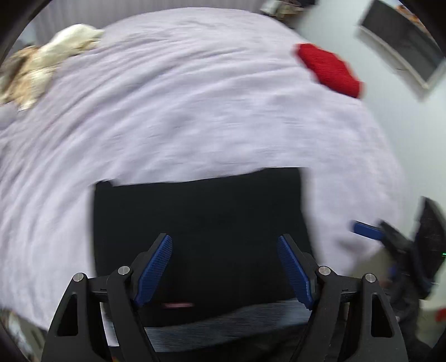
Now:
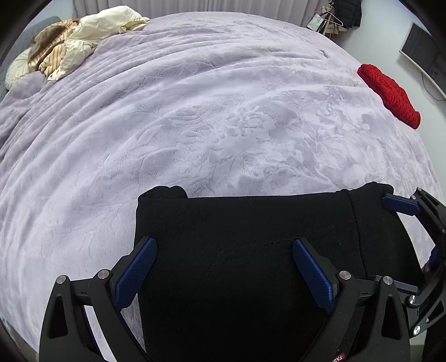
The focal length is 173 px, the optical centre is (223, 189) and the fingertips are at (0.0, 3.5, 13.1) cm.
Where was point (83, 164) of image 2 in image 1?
[62, 179]
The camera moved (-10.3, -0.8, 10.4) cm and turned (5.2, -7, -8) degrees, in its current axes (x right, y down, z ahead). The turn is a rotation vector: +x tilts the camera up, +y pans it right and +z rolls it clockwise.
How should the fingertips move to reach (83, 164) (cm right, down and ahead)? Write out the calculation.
Match in image 1: (62, 179)
Lens distortion: too large to triangulate
Depth ~ 16.6 cm
Right of the camera ~ -17.9 cm
Down from the camera ~ -3.2 cm
From the fingertips = (right, down, depth) - fingertips = (-17.9, -3.2, 16.6) - (0.0, 3.5, 13.1) = (-17.9, -6.7, 3.5) cm
If I closed now, would that point be between the fingertips? no
